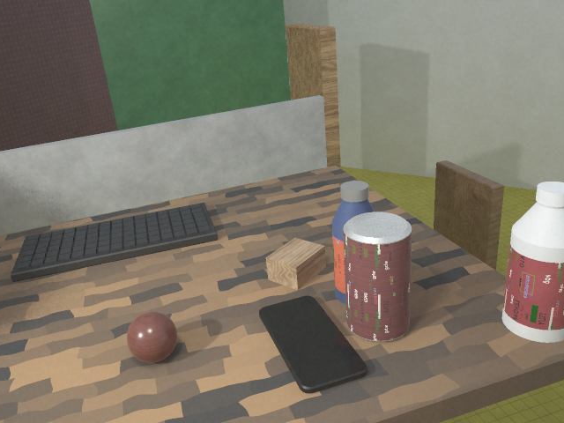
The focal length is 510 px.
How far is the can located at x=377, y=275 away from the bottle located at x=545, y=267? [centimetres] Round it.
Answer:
Somewhere around 15 centimeters.
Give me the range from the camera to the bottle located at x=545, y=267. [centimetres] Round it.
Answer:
That's 49 centimeters.
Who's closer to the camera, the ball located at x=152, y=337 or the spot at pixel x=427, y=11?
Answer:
The closer one is the ball located at x=152, y=337.
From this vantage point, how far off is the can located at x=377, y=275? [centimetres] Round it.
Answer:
About 50 centimeters.
